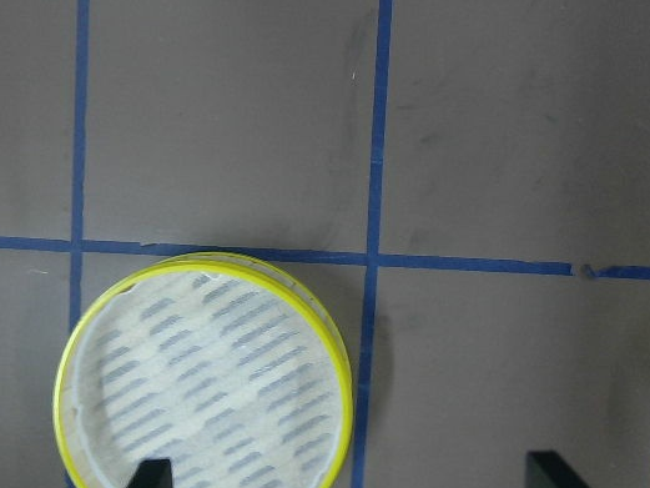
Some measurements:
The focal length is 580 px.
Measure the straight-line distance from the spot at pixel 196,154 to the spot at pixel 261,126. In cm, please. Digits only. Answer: 5.7
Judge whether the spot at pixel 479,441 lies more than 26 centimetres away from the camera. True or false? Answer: true
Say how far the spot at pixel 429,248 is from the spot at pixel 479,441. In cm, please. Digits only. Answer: 16.0
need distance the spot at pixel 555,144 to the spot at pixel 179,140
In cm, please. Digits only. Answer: 29.4
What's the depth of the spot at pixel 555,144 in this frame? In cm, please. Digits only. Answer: 44.7
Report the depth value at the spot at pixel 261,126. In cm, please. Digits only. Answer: 45.9
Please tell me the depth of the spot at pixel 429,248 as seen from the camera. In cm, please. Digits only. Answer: 45.7
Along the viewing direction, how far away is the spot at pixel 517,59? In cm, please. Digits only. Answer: 44.5
